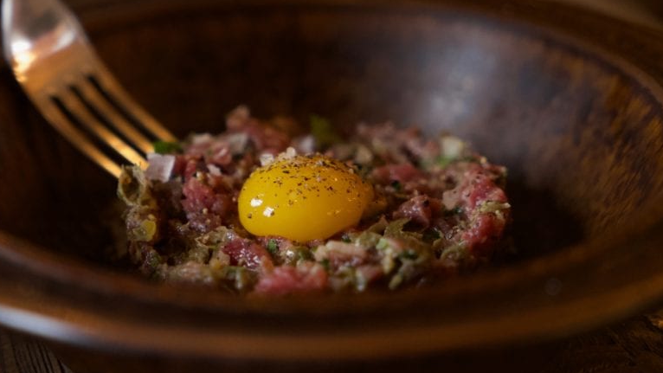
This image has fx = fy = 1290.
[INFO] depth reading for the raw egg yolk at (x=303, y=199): 32.2 cm.
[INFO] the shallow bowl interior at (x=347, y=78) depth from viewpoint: 39.7 cm.
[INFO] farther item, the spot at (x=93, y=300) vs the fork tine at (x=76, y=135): The fork tine at (x=76, y=135).
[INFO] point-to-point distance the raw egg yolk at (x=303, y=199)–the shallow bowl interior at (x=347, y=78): 8.2 cm.
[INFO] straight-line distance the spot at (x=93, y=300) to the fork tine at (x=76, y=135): 12.1 cm.
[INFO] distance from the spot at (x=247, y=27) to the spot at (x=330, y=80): 3.0 cm.
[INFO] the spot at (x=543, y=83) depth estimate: 36.2 cm.
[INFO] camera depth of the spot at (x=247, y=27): 39.5 cm.
